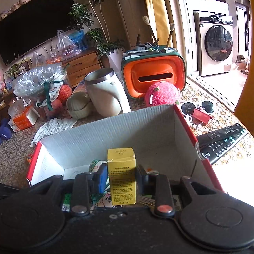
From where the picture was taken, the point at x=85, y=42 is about 62.6 inches away.
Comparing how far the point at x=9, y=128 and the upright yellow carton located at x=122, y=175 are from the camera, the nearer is the upright yellow carton located at x=122, y=175.
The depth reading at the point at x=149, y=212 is 2.2 inches.
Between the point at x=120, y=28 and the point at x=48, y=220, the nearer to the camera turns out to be the point at x=48, y=220.
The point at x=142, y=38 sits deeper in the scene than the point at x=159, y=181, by 51.4 inches.
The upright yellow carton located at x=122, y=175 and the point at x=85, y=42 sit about 75.3 inches from each other.
